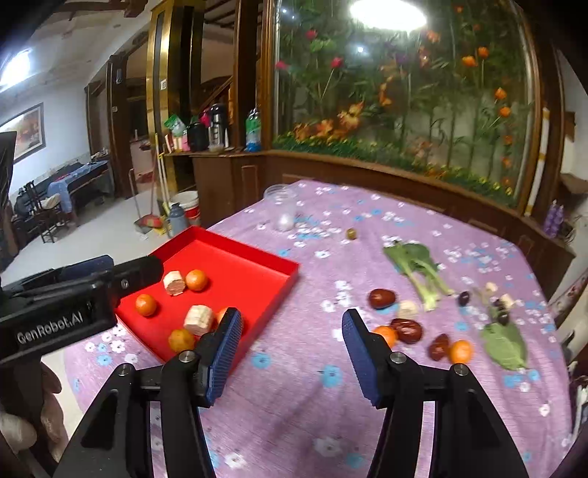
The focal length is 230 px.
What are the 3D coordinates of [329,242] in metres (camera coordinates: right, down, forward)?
(0.081, -0.024, 0.465)

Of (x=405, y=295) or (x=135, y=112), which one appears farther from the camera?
(x=135, y=112)

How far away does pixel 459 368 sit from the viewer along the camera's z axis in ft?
0.179

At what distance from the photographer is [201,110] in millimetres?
1709

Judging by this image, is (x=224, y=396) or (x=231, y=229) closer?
(x=224, y=396)

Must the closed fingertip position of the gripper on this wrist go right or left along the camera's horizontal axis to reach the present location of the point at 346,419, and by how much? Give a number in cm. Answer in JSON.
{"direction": "right", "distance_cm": 5.7}

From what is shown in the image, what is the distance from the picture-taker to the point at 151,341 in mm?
242

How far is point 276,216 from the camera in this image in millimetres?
481

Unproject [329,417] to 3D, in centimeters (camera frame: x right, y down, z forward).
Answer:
(4.1, 17.0, 18.6)

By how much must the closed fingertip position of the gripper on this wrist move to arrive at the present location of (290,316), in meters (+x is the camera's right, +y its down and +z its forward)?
(-0.001, 0.051, 0.176)

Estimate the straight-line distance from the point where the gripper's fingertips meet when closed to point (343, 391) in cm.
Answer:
15.4

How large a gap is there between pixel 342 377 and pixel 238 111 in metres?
1.686

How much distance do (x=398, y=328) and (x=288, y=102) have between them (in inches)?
60.22

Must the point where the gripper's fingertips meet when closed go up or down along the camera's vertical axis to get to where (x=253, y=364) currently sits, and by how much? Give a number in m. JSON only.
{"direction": "down", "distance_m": 0.094}

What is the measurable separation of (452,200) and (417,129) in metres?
0.465

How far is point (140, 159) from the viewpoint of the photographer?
3.479 meters

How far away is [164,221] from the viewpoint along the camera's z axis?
1995 mm

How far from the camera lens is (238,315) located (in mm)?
112

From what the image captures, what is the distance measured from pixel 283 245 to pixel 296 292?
0.442 ft

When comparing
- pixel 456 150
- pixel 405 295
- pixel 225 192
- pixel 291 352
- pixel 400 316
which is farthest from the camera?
pixel 225 192

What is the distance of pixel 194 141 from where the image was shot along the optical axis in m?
1.484

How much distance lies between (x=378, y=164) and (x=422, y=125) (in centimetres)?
39.1

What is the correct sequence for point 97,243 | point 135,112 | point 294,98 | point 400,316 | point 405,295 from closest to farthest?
point 400,316 → point 405,295 → point 294,98 → point 97,243 → point 135,112

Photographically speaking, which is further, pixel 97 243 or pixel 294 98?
pixel 97 243

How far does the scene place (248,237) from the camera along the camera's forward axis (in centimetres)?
47.4

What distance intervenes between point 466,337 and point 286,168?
1429 millimetres

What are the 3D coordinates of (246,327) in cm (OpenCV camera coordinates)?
(-5.9, 9.7, 28.2)
